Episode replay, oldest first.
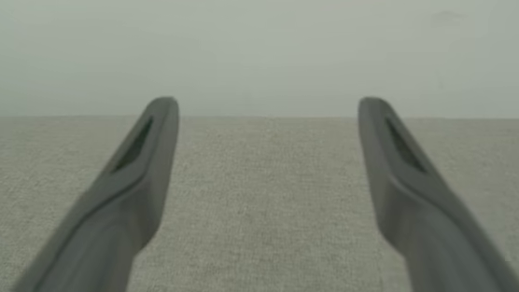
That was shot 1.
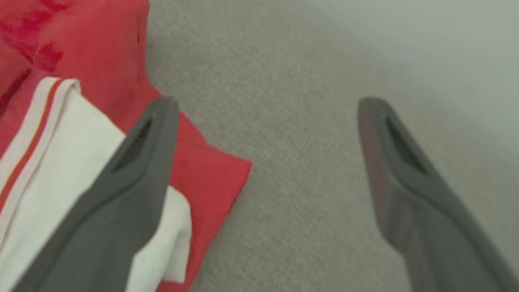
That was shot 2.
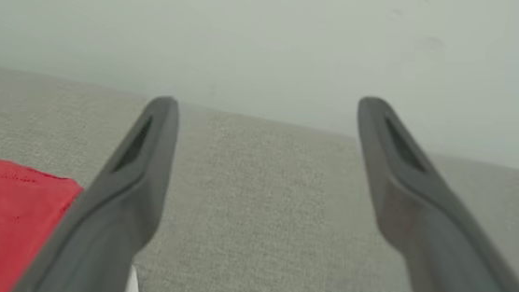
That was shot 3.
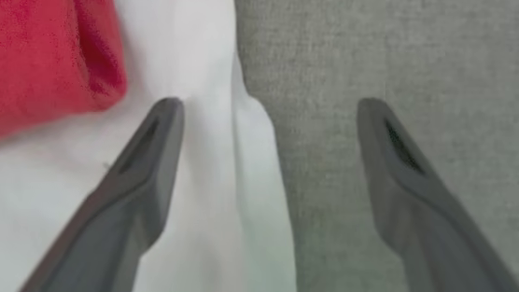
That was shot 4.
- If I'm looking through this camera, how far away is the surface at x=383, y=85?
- ~5.3 inches
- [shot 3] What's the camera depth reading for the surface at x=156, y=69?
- ~25.1 inches
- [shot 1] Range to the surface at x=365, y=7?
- ~23.0 inches
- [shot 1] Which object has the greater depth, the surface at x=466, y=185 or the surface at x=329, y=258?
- the surface at x=466, y=185
